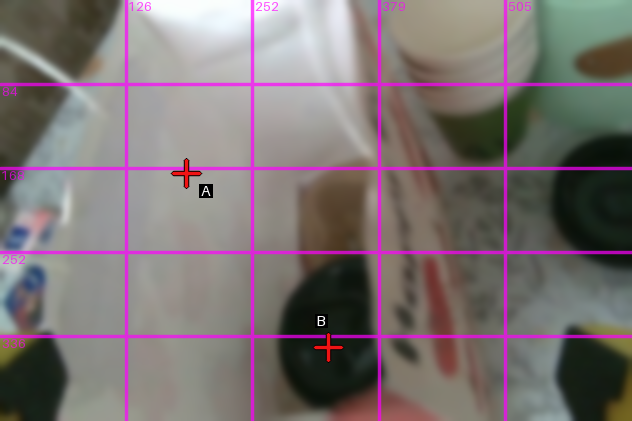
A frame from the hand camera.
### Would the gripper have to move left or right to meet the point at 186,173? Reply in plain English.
To bring the tool in line with the point at 186,173, nudge it left.

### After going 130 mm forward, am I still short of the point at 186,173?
Yes.

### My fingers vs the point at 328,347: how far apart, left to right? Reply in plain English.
Taken left-right from the claw, the point at 328,347 is located 12 mm to the right.

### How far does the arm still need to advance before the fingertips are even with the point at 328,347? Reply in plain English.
Only counting the approach direction, the point at 328,347 is forward of the fingertip plane by 137 mm.

